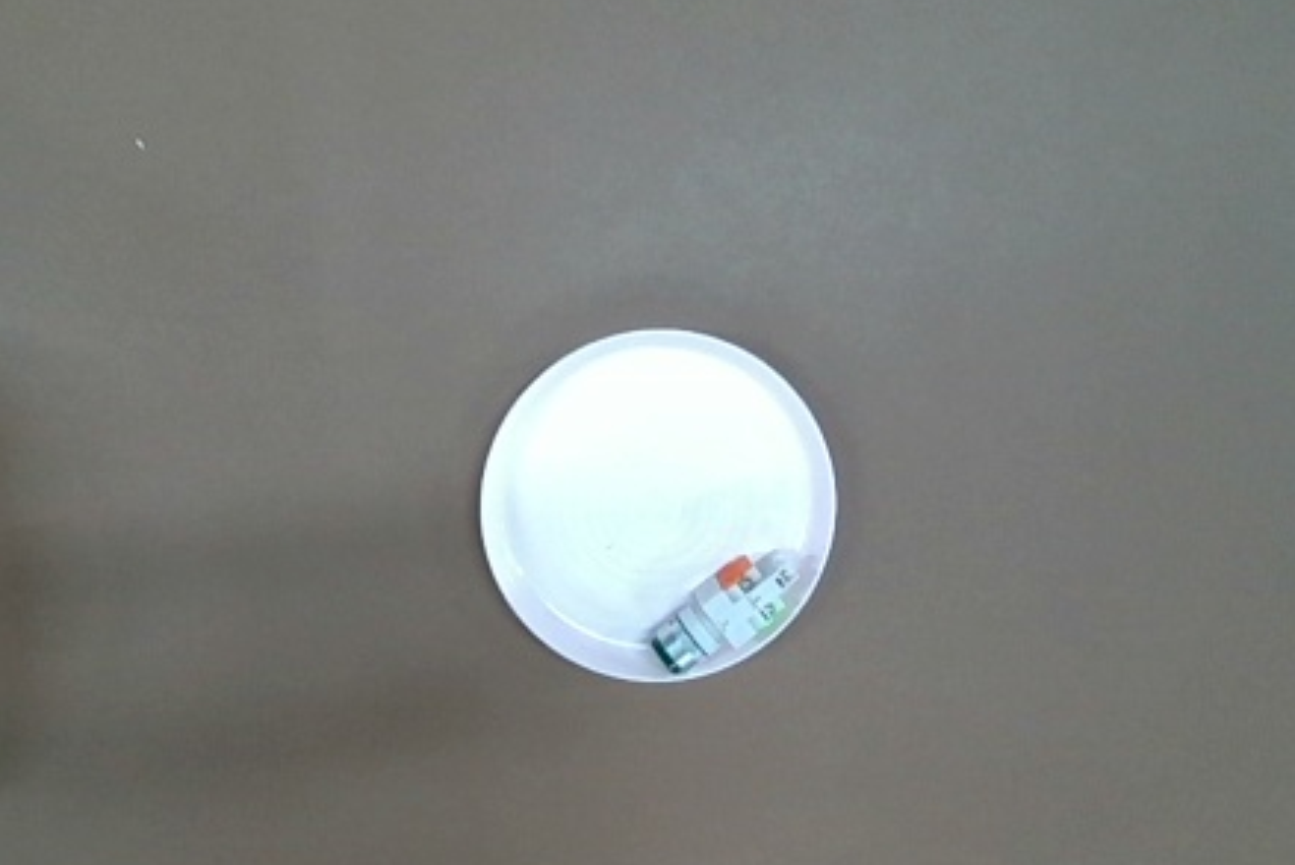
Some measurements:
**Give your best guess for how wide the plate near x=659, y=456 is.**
7.2 inches, roughly.

